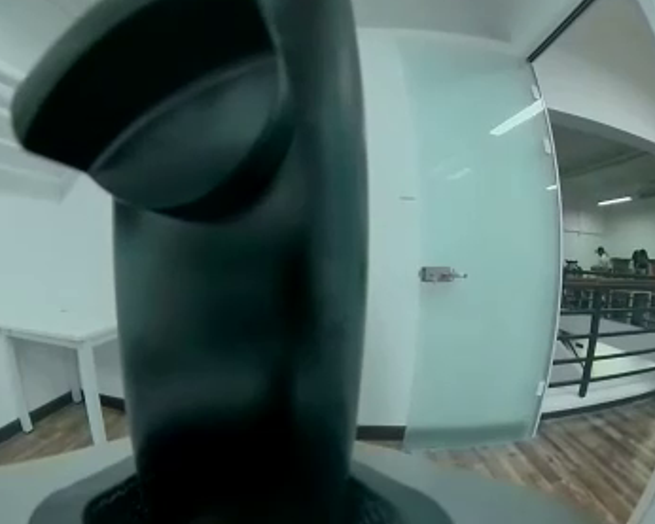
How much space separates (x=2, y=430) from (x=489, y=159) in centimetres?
335.4

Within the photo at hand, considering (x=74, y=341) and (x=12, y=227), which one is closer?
(x=74, y=341)

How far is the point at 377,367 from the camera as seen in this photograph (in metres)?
1.59

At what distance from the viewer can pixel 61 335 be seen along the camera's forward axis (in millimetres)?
942

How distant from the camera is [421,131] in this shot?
159.0 centimetres

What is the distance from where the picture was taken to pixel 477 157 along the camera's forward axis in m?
1.59

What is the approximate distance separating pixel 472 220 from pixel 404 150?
1.716 feet

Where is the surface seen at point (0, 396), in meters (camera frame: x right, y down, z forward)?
(-1.921, 0.812, 0.881)

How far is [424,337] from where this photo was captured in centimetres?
158.8

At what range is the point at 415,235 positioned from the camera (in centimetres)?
158.9

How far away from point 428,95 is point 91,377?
236.3 centimetres

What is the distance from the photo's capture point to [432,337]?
5.210 feet

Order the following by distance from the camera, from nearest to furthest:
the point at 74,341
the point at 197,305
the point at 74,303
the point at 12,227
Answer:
1. the point at 197,305
2. the point at 74,341
3. the point at 12,227
4. the point at 74,303

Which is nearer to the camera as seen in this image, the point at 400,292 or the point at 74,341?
the point at 74,341

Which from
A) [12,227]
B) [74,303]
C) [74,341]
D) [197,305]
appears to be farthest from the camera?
[74,303]

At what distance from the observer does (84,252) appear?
1521 millimetres

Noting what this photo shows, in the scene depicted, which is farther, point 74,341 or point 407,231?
point 407,231

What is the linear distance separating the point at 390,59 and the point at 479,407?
2.09 m

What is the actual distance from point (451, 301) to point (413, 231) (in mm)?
429

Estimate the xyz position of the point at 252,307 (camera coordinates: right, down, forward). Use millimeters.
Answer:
(-14, 9, 54)

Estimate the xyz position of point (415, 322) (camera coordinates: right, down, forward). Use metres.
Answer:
(0.489, 0.322, 1.588)

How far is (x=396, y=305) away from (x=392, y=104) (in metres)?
1.11

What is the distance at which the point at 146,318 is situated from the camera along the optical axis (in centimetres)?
5.1
